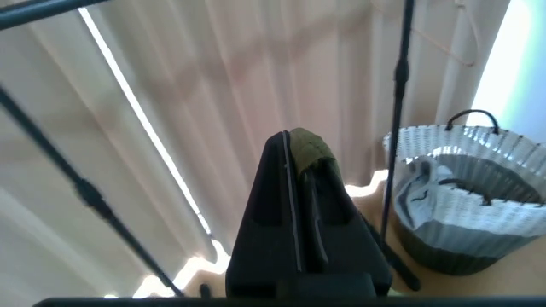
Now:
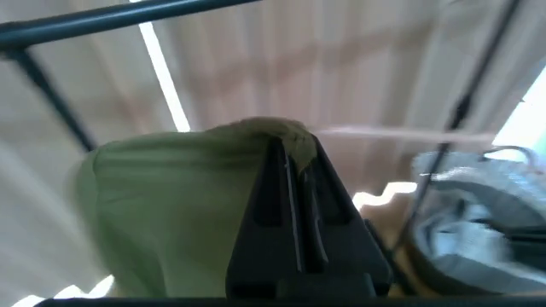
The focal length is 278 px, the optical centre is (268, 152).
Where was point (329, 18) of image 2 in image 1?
[271, 12]
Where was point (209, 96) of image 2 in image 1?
[171, 100]
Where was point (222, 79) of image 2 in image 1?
[180, 82]
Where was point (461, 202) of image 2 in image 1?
[426, 166]
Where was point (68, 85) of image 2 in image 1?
[31, 102]
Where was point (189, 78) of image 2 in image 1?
[148, 84]
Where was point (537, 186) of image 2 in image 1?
[502, 145]
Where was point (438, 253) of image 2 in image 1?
[418, 223]
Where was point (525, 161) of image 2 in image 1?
[490, 124]
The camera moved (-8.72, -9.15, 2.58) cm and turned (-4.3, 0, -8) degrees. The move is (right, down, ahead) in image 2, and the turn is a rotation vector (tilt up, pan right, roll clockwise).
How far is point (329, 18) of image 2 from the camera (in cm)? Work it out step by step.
Same point in image 1: (271, 12)
Lens distortion: small
Corrected for the turn = (271, 12) rotated by (4.3, 0, 8) degrees = (293, -13)
Parallax in x = 293 - 329 = -36 px
Pixels from centre = 293 - 268 = 25 px
Depth = (focal length * move right - pixels from centre * move ahead) / parallax = (278 * (-8.72) - 25 * 2.58) / (-36) = (-2424.16 - 64.5) / (-36) = -2488.66 / (-36) = 69.1 cm
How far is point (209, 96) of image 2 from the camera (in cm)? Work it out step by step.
Same point in image 1: (171, 100)
Lens distortion: small
Corrected for the turn = (171, 100) rotated by (4.3, 0, 8) degrees = (179, 65)
Parallax in y = 65 - 96 = -31 px
Pixels from centre = 65 - 152 = -87 px
Depth = (focal length * move down - pixels from centre * move ahead) / parallax = (278 * (-9.15) - (-87) * 2.58) / (-31) = (-2543.7 - (-224.46)) / (-31) = -2319.24 / (-31) = 74.8 cm
